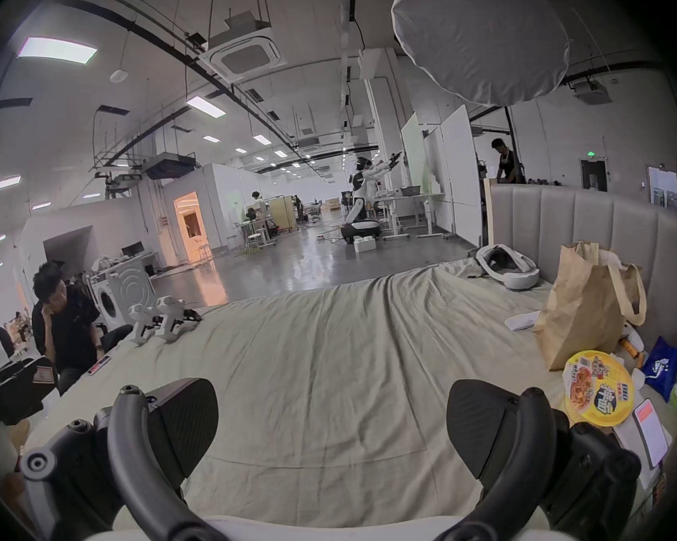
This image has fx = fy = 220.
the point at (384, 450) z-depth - 27.6 centimeters
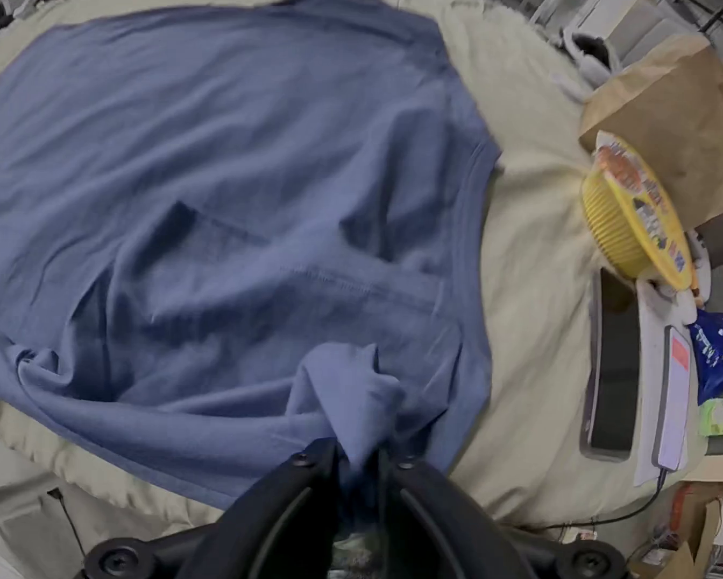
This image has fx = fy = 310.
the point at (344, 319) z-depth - 15.2 centimeters
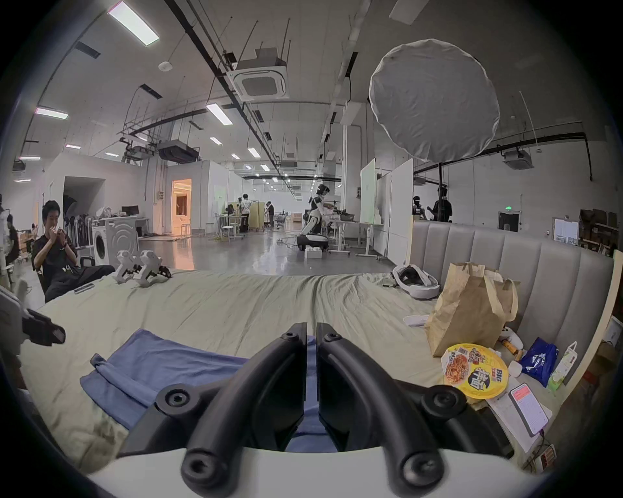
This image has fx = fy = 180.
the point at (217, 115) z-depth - 339.3 centimeters
